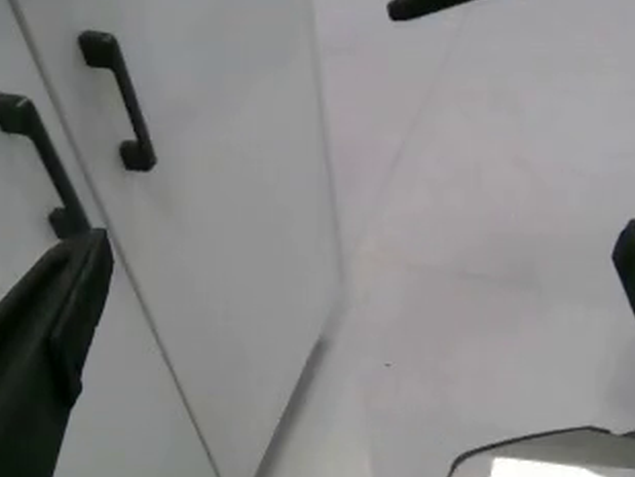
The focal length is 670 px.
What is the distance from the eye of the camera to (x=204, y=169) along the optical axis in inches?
24.00

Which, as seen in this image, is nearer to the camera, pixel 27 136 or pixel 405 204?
pixel 27 136

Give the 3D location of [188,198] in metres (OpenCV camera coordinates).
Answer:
(-0.113, -0.034, 0.588)

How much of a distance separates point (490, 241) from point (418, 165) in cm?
26.5

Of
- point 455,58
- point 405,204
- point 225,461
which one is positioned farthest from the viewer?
point 455,58

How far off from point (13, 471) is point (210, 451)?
2.050 ft

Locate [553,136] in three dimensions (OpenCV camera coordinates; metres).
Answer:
(0.484, -0.206, 1.382)

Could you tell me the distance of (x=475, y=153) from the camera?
4.543 feet

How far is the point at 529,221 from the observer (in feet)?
3.992

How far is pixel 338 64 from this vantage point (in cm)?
173.3

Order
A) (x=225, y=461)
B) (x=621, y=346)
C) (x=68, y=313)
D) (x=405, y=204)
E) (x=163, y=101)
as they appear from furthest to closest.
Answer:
(x=405, y=204), (x=621, y=346), (x=225, y=461), (x=163, y=101), (x=68, y=313)

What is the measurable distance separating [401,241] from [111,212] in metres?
0.804

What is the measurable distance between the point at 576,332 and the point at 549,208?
0.288 m

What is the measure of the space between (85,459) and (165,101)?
0.282 metres

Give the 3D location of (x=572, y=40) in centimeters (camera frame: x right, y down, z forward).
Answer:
(61.3, -47.5, 163.7)

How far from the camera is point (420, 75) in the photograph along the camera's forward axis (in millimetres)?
1640

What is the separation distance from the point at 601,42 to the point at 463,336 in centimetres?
94.8

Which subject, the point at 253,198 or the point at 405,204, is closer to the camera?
the point at 253,198

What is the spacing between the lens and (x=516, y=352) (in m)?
1.019

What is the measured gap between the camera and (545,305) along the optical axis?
3.529ft

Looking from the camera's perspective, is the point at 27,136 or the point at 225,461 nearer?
the point at 27,136

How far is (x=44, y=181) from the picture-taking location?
42.2 cm

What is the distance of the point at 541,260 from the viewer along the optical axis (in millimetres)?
1147
